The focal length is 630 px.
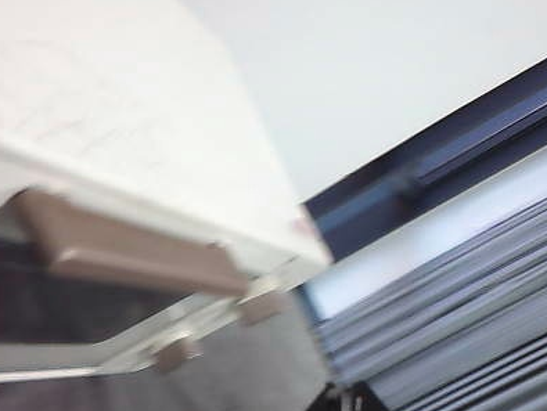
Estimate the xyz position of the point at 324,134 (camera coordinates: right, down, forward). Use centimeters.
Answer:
(10.7, -14.7, 131.5)

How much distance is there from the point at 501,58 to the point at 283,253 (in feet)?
3.383

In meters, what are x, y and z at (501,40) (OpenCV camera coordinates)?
(0.442, -0.320, 1.206)

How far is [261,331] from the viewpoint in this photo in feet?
2.800

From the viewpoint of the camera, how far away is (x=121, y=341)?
1.376 ft

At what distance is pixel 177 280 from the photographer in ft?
0.873

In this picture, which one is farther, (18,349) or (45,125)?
(18,349)

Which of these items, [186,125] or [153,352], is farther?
[153,352]

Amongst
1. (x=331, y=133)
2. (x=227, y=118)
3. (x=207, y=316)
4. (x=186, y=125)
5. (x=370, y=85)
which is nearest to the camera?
(x=186, y=125)

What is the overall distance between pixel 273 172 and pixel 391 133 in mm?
970

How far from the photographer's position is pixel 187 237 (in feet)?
0.962

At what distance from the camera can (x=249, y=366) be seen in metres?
0.759

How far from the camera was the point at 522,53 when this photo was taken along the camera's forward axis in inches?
49.57

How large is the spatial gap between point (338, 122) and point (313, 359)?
1.707 ft

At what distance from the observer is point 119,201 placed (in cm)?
24.0

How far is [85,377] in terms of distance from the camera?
0.495m

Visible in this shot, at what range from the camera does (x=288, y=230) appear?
0.401 meters

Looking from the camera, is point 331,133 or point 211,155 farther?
point 331,133

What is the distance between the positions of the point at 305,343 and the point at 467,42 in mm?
648

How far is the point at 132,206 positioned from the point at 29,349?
0.163 meters

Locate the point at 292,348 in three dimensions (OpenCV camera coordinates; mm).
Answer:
(28, 212, 923)

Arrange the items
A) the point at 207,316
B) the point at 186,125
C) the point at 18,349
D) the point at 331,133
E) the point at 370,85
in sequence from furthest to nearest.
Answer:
1. the point at 331,133
2. the point at 370,85
3. the point at 207,316
4. the point at 18,349
5. the point at 186,125

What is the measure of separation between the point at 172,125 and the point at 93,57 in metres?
0.052
